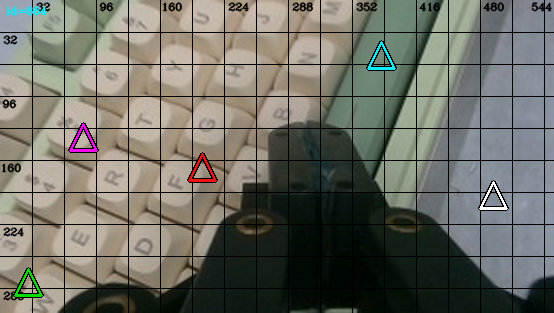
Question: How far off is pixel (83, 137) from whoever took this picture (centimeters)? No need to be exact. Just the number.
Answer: 12

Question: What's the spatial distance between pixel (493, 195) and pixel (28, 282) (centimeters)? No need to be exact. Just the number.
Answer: 13

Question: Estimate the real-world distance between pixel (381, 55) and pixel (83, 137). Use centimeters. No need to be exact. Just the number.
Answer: 9

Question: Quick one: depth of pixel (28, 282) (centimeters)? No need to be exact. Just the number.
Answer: 11

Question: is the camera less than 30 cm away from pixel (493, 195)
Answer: Yep.

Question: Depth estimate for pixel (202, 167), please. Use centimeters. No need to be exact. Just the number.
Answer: 12

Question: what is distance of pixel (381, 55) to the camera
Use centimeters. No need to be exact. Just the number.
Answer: 12

